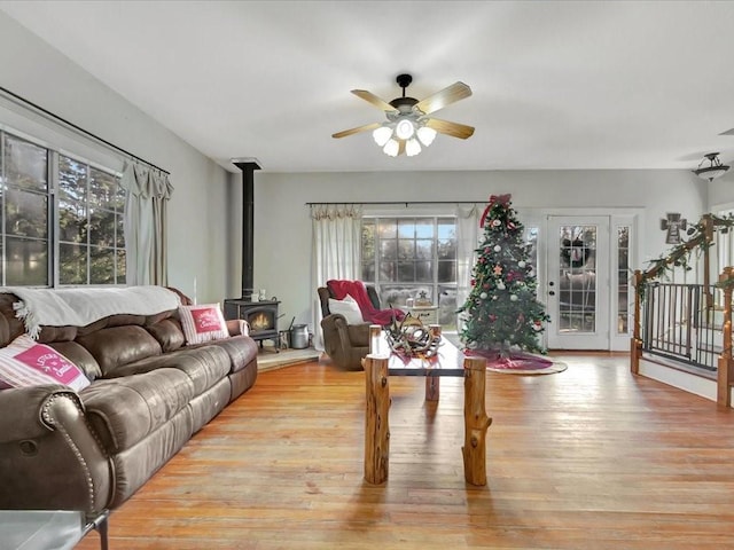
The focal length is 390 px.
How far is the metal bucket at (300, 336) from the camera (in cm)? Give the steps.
Endpoints: (299, 324), (299, 349)
Actual size ≈ 34.6 cm
Size in pixels = 349 - 324 = 25 px
Distance = focal length × actual size / size in pixels = 390 × 34.6 / 25 = 539.8 cm
